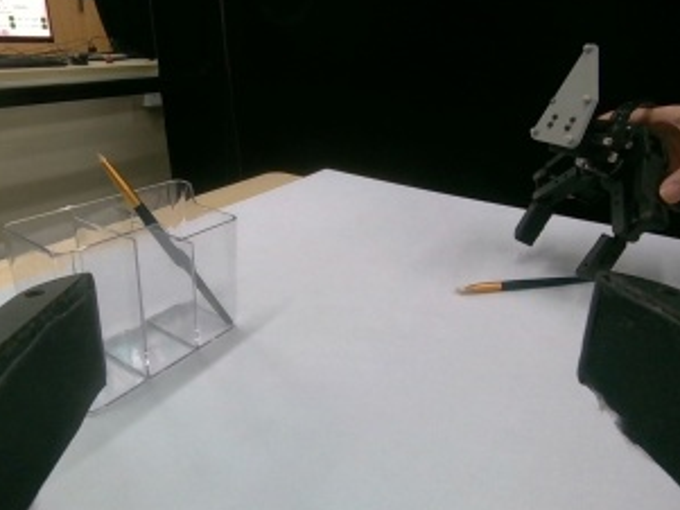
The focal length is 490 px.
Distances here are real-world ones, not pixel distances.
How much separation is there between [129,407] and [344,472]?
0.126 metres

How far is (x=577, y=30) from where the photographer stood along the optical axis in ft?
3.795

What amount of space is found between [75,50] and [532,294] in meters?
2.098

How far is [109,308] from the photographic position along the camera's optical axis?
24.5 cm

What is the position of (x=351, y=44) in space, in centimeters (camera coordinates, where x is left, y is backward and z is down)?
(-3.1, -147.4, -63.4)

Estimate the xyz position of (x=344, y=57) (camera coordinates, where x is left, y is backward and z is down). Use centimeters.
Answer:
(-1.1, -150.0, -60.4)

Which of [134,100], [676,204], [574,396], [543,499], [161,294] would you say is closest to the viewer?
[543,499]

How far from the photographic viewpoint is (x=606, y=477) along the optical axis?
0.261 m

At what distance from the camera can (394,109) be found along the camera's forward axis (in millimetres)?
1459

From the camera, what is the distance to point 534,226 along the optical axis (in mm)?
491

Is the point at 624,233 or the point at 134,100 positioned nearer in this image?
the point at 624,233

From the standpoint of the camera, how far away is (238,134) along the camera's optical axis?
1.648m

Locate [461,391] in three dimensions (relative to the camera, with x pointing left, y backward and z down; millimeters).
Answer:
(-74, -310, 84)

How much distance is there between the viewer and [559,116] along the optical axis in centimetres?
43.7

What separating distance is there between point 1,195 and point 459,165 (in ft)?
4.524

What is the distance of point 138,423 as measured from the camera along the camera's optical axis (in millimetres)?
257

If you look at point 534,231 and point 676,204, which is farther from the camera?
point 534,231

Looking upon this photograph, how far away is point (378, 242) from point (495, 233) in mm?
142

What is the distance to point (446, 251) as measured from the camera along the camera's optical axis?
0.513 metres

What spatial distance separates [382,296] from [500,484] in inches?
7.44

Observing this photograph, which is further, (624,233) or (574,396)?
(624,233)

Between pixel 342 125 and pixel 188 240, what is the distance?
4.463 feet

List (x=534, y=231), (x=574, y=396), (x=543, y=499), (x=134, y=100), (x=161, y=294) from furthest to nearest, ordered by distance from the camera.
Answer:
(x=134, y=100)
(x=534, y=231)
(x=574, y=396)
(x=161, y=294)
(x=543, y=499)
